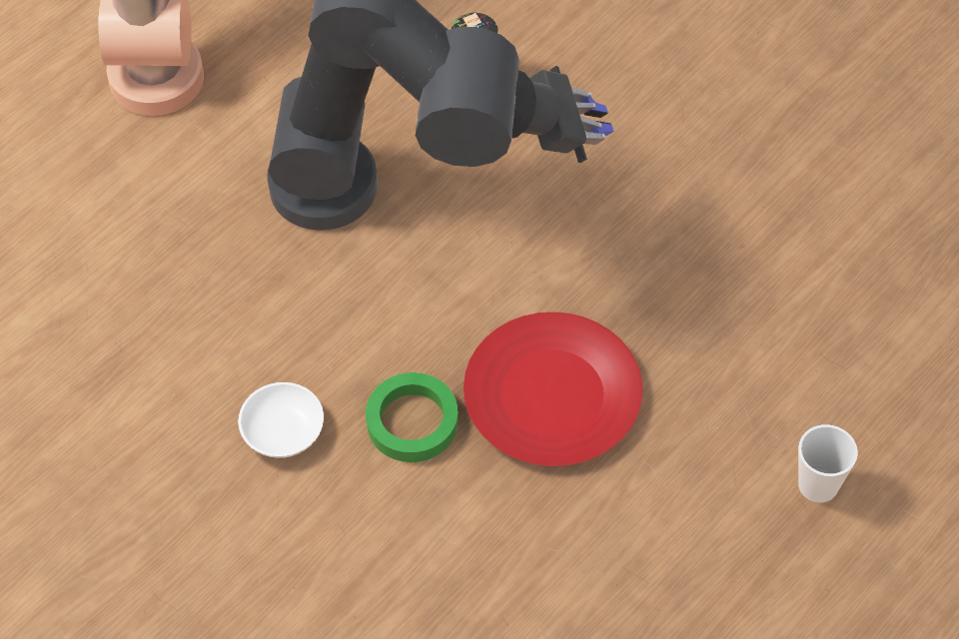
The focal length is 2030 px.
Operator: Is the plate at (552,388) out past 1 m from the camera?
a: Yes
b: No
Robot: a
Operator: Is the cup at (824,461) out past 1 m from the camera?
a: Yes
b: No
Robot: a
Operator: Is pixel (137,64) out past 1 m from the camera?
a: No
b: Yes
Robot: b
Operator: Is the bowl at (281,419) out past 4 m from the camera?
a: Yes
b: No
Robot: b
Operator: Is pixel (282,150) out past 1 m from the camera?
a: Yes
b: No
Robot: a
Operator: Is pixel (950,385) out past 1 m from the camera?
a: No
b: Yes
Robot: b
